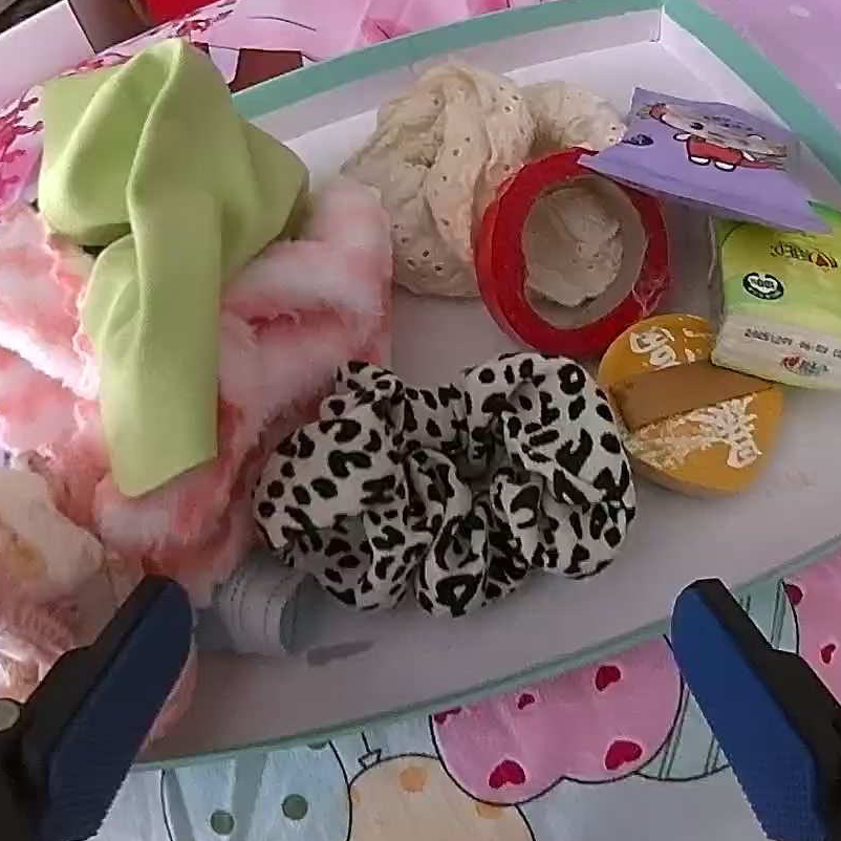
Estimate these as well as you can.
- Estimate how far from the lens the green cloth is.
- Approximately 0.125 metres.
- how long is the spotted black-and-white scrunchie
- Roughly 0.079 metres.
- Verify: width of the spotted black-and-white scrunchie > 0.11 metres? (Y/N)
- N
